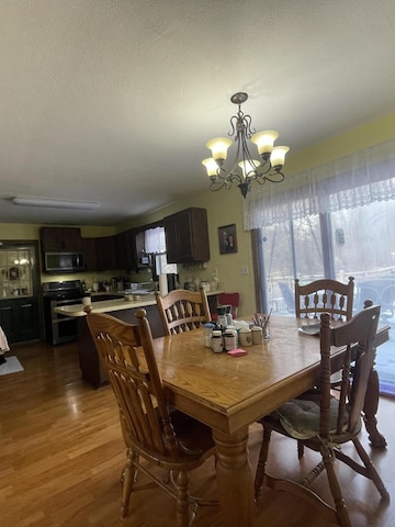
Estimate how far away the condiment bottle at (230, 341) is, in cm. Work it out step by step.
Opposite edges: (229, 328), (231, 350)
Physical size ≈ 11.9 cm
Size in pixels = √((231 − 229)² + (350 − 328)²) = 22 px
Focal length ≈ 290 px
Depth = focal length × physical size / size in pixels = 290 × 11.9 / 22 = 156.9 cm
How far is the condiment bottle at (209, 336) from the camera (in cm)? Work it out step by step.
Opposite edges: (210, 322), (206, 347)
Physical size ≈ 14.2 cm
Size in pixels = √((210 − 206)² + (347 − 322)²) = 25 px
Depth = focal length × physical size / size in pixels = 290 × 14.2 / 25 = 164.7 cm
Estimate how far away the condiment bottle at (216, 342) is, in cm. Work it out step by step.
Opposite edges: (217, 329), (217, 353)
Physical size ≈ 12.4 cm
Size in pixels = 353 − 329 = 24 px
Depth = focal length × physical size / size in pixels = 290 × 12.4 / 24 = 149.8 cm
